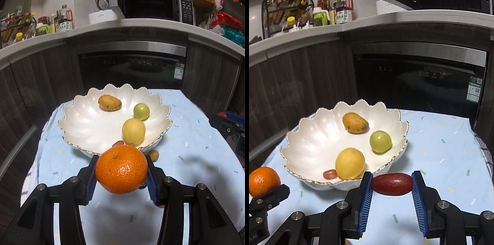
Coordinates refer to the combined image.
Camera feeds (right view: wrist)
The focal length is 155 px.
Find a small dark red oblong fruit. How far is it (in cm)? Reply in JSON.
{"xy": [392, 184], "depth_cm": 10.8}
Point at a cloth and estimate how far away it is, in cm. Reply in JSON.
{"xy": [452, 163], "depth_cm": 30.7}
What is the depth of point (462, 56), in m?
0.391
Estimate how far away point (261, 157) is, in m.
0.476
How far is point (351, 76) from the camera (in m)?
0.732
